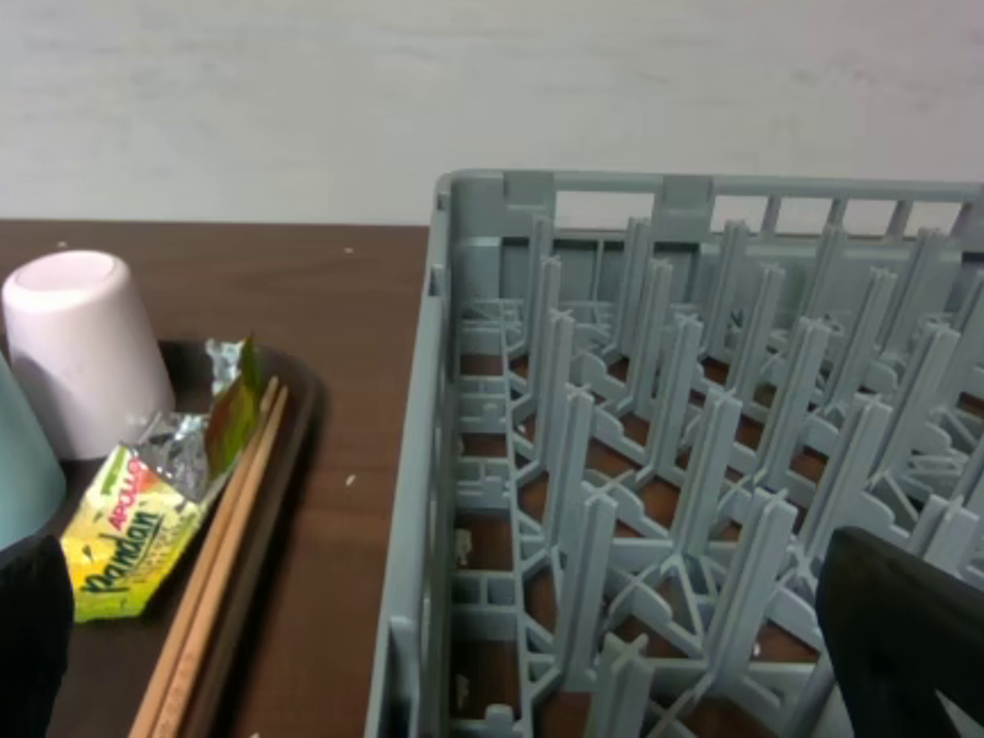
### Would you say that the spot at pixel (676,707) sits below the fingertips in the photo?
yes

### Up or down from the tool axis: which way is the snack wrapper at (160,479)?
down

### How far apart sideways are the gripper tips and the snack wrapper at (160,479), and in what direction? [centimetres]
12.4 centimetres to the left

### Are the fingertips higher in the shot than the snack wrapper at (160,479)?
no

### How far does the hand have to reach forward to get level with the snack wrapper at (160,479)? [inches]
~7.5 inches

